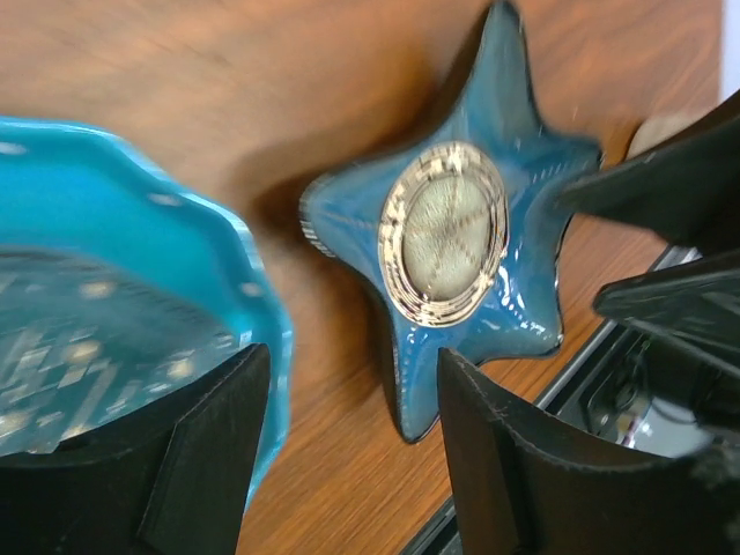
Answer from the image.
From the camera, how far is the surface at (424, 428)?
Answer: The surface at (424, 428) sits about 9.4 in away.
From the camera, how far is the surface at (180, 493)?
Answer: The surface at (180, 493) sits about 3.1 in away.
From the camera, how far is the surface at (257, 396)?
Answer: The surface at (257, 396) sits about 5.2 in away.
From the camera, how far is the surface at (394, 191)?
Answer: The surface at (394, 191) sits about 9.0 in away.
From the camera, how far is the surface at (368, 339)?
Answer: The surface at (368, 339) sits about 10.0 in away.
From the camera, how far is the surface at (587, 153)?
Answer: The surface at (587, 153) sits about 11.3 in away.
